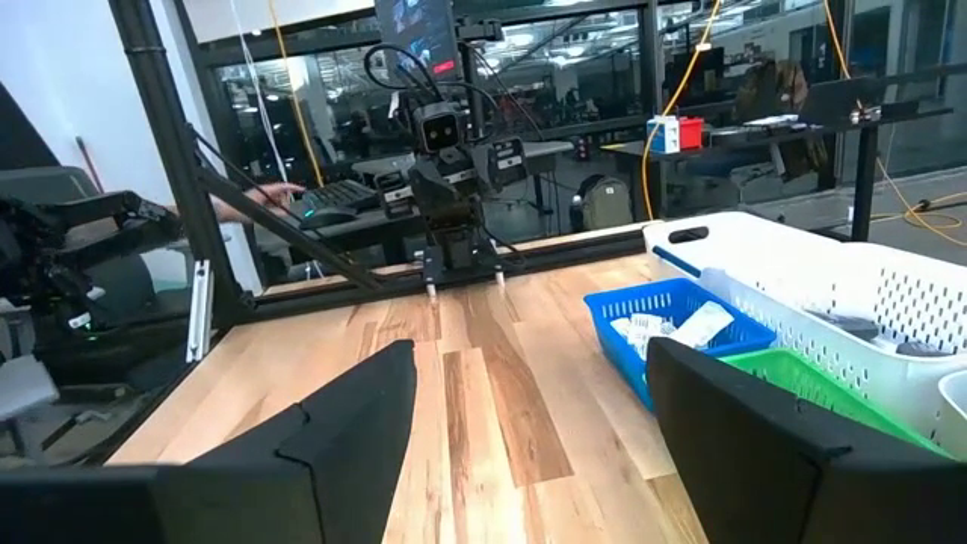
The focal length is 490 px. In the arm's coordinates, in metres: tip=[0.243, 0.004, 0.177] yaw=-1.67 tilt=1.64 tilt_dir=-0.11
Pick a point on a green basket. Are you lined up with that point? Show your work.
Green basket: at (777, 364)
Where the gripper would land if it went straight down: below the image
Gap right in the image ≈ 0.175 m
Gap up in the image ≈ 0.220 m
Image right, in the arm's axes = (cos(yaw), sin(yaw)) = (cos(-1.67), sin(-1.67)) = (-0.099, -0.995)
Image up, in the arm's axes = (-sin(yaw), cos(yaw)) = (0.995, -0.099)
Move = gap right × image right + gap up × image up = 0.175 × (-0.099, -0.995) + 0.220 × (0.995, -0.099) = (0.202, -0.196) m
Goal = tip + move = (0.243, 0.004) + (0.202, -0.196) = (0.445, -0.192) m
Distance to move = √(0.202² + (-0.196)²) = 0.281 m
Lined up (within 0.02 m)? 0.281 ≥ 0.02, so no
